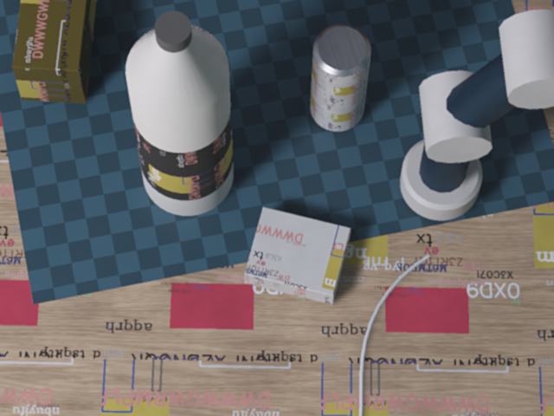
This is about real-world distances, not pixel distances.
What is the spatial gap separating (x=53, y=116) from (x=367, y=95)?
1.018 feet

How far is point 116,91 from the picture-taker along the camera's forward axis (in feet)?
5.87

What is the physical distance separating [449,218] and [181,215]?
0.26 metres

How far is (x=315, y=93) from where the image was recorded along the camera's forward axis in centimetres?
171.9

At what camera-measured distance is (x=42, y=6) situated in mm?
1740

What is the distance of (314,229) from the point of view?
5.609ft

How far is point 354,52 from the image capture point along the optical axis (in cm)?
165.8

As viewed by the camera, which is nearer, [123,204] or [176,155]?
[176,155]

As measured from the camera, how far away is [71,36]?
5.670 ft

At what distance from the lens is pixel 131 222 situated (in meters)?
1.74

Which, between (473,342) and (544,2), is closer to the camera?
(473,342)

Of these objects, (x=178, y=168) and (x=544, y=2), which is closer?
(x=178, y=168)

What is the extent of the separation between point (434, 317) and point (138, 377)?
0.28 meters

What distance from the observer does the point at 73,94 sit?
5.796 ft

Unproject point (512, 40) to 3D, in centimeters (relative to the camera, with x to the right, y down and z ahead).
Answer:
(19.5, -13.8, 149.4)

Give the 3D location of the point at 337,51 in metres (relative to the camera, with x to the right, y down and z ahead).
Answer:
(0.055, -0.143, 1.659)

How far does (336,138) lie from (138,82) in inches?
12.10

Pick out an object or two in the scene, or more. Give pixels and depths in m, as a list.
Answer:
- can (339, 77): 1.657 m
- bottle (182, 115): 1.526 m
